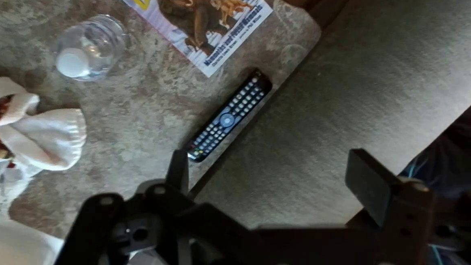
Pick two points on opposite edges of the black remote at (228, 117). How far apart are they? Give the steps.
True size ≈ 4.4 cm
Endpoints: (219, 109), (236, 125)
Size in the image = √((236 - 219)² + (125 - 109)²) = 23 px
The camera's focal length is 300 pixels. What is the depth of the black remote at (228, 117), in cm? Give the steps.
Depth = focal length × true size / size in the image = 300 × 4.4 / 23 = 57.4 cm
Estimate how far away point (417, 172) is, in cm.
44.7
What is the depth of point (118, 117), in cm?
53.9
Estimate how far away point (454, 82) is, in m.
0.388
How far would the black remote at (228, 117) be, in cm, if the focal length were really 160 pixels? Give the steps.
Depth = focal length × true size / size in the image = 160 × 4.4 / 23 = 30.6 cm
